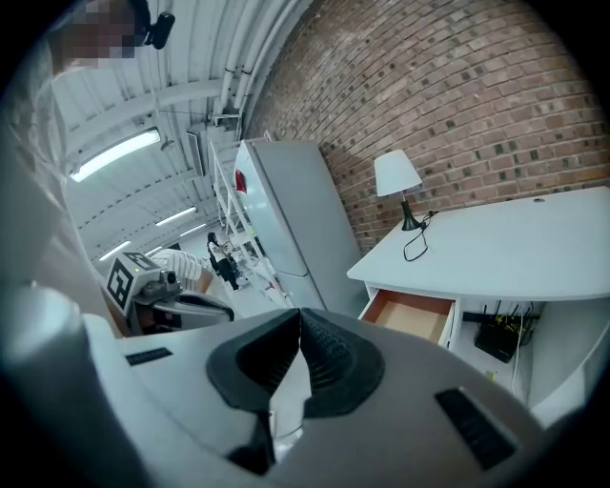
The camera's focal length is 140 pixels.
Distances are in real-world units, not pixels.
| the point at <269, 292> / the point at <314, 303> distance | 1.28 meters |
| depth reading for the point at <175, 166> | 2.07 meters |
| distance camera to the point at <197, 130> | 1.43 meters |
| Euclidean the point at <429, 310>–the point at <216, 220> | 4.67 meters |
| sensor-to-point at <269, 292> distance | 2.00 meters |
